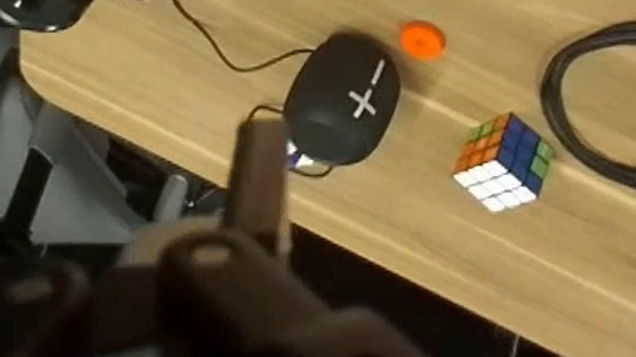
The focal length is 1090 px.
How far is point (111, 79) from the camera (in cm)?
125.8
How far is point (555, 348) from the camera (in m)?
1.288
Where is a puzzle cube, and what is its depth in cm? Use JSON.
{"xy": [504, 160], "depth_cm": 98.6}
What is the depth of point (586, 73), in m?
0.933
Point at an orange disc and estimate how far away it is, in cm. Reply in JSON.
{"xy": [423, 40], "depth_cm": 97.6}
